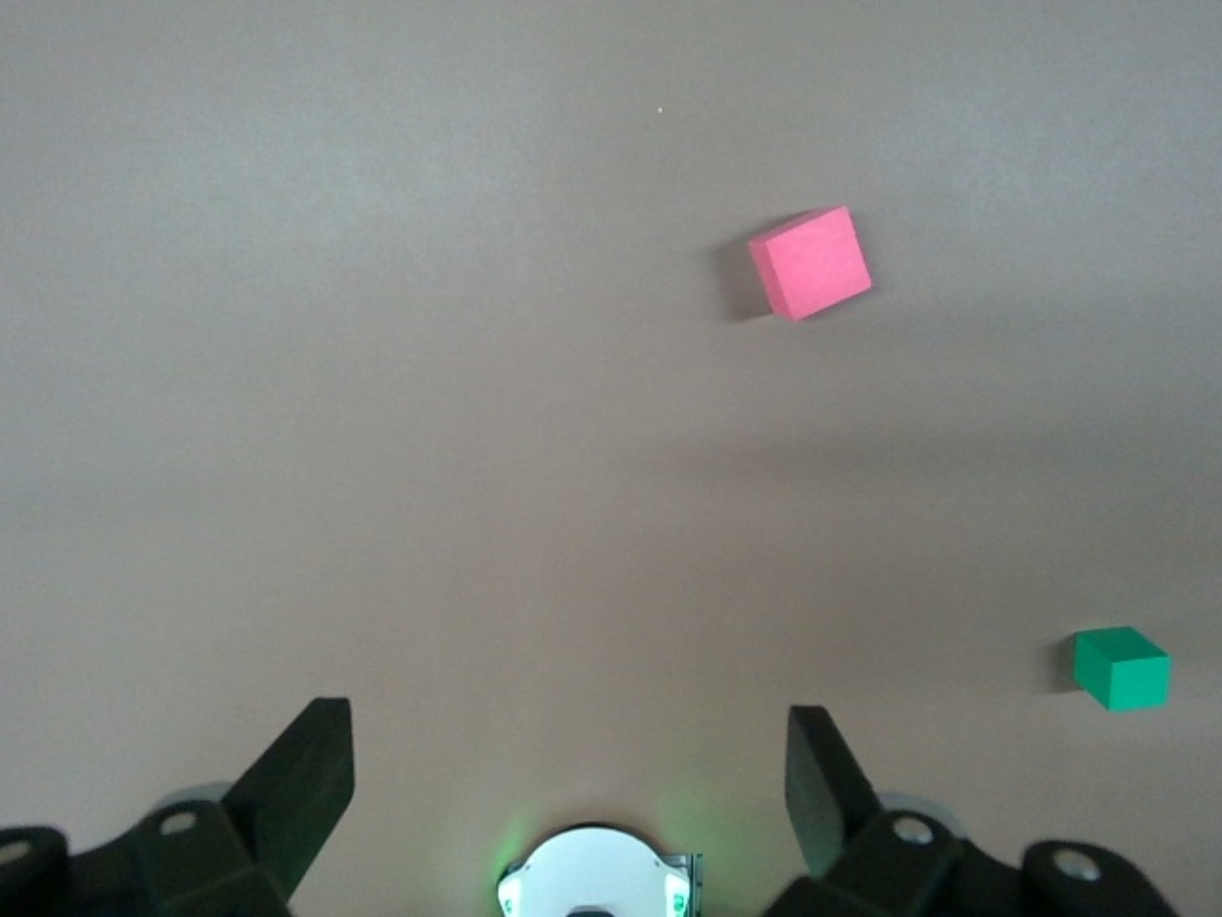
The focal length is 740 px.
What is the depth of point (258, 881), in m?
0.086
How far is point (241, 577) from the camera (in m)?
0.632
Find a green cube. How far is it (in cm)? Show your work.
Location: (1121, 667)
Edge pixels: (1122, 627), (1122, 709)
Size in pixels = 709 - 627 = 82 px
Actual size: about 7.2 cm
Distance = focal length * actual size / size in pixels = 740 * 7.2 / 82 = 65.0 cm
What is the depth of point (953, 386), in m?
0.594
